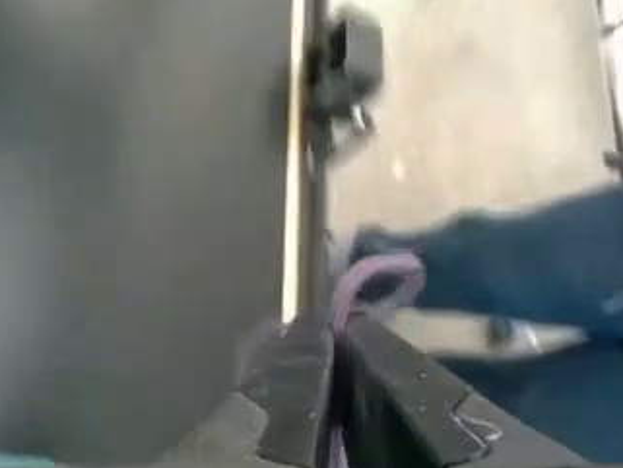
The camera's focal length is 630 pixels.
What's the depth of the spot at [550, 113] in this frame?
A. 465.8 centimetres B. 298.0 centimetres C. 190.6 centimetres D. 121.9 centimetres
C
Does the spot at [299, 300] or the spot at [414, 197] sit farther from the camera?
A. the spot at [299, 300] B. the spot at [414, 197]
B
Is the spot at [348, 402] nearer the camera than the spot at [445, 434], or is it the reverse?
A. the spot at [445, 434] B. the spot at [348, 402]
A
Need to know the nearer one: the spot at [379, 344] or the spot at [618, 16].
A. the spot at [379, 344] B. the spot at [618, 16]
A
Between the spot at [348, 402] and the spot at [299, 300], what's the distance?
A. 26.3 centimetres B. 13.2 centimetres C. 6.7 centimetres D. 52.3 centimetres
A
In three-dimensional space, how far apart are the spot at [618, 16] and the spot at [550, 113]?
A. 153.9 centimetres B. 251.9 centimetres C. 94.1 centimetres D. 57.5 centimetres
D
